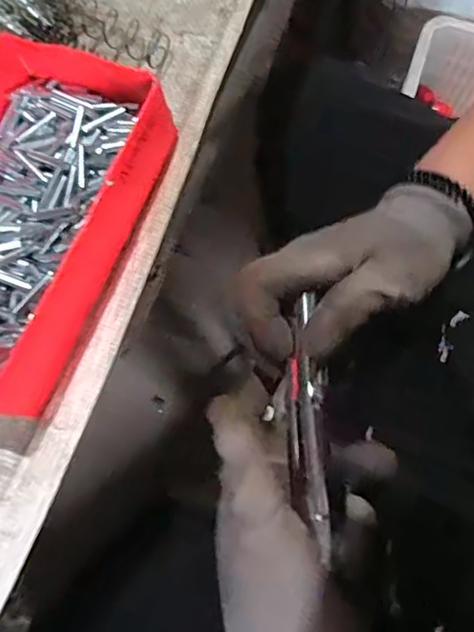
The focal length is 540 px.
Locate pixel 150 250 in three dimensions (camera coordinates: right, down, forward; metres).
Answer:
(-0.051, -0.040, 0.320)

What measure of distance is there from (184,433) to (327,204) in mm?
479

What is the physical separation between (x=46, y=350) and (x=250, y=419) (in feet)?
0.38

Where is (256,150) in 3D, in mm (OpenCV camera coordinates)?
(19, -164, 510)

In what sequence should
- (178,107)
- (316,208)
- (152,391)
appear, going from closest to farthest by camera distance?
1. (178,107)
2. (316,208)
3. (152,391)

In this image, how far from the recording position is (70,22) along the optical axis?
1.162 ft

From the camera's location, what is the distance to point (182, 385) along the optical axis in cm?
90.5

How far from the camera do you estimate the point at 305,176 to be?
52.0cm

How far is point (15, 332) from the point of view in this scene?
295mm

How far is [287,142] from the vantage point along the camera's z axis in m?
0.51

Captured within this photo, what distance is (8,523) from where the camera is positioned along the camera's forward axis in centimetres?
29.7

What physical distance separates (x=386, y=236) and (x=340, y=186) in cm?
25.0

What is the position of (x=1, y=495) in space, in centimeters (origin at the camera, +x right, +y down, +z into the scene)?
(-11.6, 8.5, 30.2)

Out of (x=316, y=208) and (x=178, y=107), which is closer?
(x=178, y=107)

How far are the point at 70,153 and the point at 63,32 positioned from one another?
0.11 m

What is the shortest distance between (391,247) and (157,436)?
0.64 meters

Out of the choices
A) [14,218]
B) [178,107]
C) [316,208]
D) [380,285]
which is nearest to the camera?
[380,285]

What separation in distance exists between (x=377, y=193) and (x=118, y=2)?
0.29 m

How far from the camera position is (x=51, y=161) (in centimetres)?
31.5

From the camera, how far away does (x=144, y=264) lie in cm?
31.9

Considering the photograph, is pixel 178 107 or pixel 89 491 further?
pixel 89 491

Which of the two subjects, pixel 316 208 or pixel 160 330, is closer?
pixel 316 208

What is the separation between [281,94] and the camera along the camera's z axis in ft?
1.56
